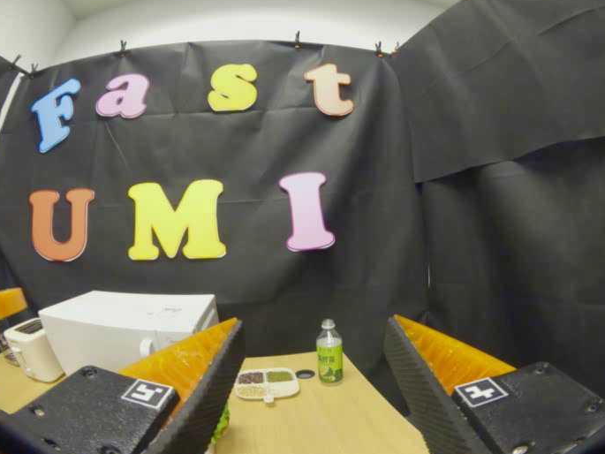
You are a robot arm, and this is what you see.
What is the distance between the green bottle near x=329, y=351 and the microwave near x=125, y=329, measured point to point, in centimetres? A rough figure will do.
Approx. 46 centimeters.
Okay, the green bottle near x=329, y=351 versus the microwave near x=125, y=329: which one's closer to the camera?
The microwave.
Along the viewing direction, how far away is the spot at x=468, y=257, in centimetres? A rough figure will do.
Approx. 80 centimeters.
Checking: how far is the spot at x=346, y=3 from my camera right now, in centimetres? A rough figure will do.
Approx. 122 centimeters.
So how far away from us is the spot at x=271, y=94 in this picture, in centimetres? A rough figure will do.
Approx. 103 centimeters.
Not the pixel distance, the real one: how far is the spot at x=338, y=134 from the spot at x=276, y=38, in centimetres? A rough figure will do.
Approx. 66 centimeters.
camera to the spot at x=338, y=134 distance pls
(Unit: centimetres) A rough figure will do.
Approx. 105 centimeters.
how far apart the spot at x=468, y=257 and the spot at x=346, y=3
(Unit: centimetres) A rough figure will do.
Approx. 174 centimeters.
